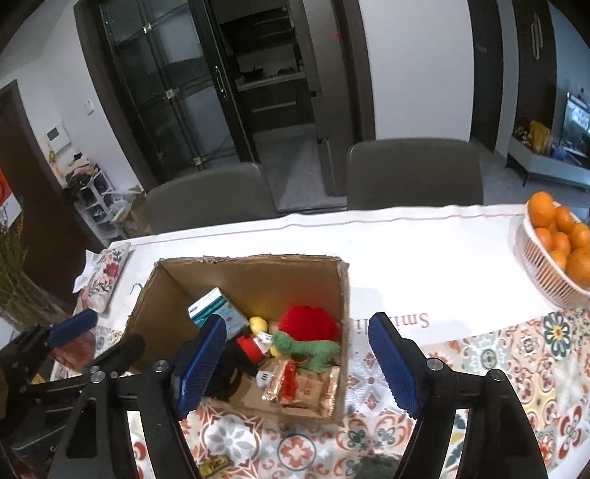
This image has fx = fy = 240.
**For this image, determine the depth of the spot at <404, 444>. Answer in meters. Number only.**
0.183

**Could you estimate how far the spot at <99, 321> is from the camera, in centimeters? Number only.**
41.2

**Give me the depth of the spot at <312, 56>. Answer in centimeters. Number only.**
105.9

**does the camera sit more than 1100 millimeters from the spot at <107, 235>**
Yes

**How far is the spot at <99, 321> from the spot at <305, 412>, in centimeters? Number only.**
52.5

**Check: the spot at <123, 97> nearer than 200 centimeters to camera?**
Yes

